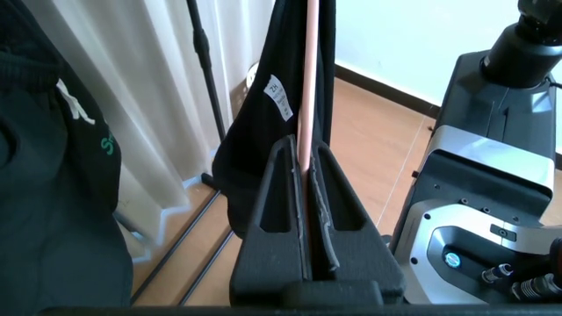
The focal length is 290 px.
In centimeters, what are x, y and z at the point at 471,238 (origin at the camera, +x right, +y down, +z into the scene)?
(22.7, 9.5, 33.4)

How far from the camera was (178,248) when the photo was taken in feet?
3.84

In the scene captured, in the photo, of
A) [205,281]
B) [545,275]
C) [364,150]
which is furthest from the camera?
[364,150]

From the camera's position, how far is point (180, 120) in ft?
3.29

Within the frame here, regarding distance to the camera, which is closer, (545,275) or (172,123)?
(545,275)

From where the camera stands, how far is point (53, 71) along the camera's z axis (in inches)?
13.85

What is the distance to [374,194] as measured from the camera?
4.404 ft

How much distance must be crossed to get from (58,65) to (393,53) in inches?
57.60

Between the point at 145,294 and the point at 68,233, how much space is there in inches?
32.79

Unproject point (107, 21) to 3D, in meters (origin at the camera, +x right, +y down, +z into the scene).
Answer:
(-0.358, -0.286, 0.595)

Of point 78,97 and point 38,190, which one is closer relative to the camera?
point 38,190

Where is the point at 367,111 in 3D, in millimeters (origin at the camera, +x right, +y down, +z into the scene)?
(504, -266, 1620)

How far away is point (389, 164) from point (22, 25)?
4.597 ft

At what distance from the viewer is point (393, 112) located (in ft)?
5.29

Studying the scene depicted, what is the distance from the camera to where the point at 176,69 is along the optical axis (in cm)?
86.4

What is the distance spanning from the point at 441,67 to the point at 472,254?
1.31m

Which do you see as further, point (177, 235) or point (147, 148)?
point (177, 235)

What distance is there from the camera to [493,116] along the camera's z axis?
42.8cm

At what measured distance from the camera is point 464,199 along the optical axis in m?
0.37

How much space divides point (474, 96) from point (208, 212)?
3.516 ft

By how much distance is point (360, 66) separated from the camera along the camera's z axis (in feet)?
5.32

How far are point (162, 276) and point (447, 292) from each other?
1071 millimetres

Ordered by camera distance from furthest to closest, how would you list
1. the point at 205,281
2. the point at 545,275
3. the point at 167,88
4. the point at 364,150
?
the point at 364,150 → the point at 205,281 → the point at 167,88 → the point at 545,275
